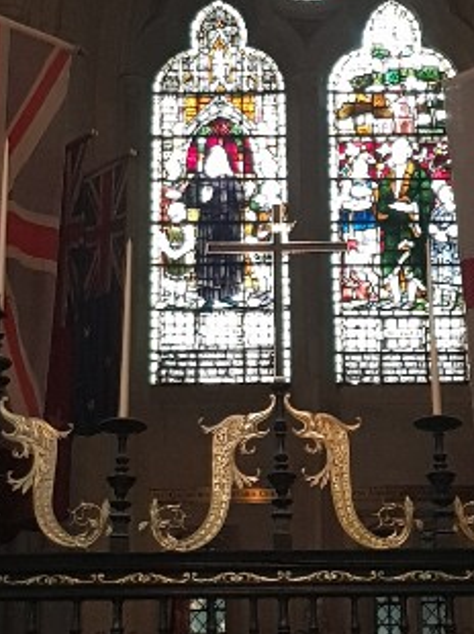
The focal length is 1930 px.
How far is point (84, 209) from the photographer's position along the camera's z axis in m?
13.1

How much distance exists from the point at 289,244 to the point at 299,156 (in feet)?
29.2

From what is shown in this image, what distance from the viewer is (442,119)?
54.1ft

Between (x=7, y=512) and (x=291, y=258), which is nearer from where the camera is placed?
(x=7, y=512)

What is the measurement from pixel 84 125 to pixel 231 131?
4.58ft

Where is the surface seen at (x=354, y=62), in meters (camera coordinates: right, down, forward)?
(1.03, -2.23, 16.83)

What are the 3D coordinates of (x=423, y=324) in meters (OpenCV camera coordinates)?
(1.56, 0.06, 16.04)

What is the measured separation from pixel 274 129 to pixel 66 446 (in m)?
4.50

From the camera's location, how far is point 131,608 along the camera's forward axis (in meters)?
14.4

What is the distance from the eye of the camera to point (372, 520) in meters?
14.9

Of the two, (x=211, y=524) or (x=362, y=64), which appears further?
(x=362, y=64)

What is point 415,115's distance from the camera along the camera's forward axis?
1656cm

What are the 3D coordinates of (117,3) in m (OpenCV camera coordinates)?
(-1.03, -2.71, 16.58)

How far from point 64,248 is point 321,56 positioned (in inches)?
178

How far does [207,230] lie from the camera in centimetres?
1611

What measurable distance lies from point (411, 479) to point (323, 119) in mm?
3374

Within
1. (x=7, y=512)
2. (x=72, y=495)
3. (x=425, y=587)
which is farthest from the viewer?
(x=72, y=495)

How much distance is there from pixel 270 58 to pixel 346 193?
150cm

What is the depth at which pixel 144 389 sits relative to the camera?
1543cm

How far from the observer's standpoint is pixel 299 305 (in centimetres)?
1582

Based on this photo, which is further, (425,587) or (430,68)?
(430,68)

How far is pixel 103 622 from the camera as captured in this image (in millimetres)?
14215

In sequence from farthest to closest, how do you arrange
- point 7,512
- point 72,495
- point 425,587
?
point 72,495 → point 7,512 → point 425,587
